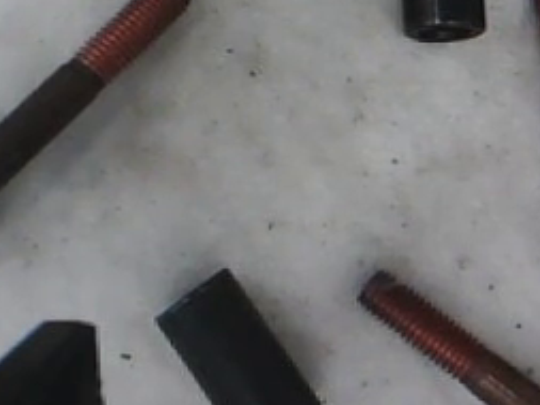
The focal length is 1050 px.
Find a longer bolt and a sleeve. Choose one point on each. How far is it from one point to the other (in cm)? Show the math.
Longer bolt: pixel (39, 120), depth ≈ 21.0 cm
Sleeve: pixel (242, 363), depth ≈ 20.1 cm
Offset in the image plane ≈ 6.2 cm
Depth offset = 21.0 - 20.1 = 0.9 cm
Total distance = √(offset in the image plane² + depth offset²) = √(6.2² + 0.9²) = 6.3 cm
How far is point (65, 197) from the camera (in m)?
0.22
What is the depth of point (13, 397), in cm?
9.5
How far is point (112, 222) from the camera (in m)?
0.22
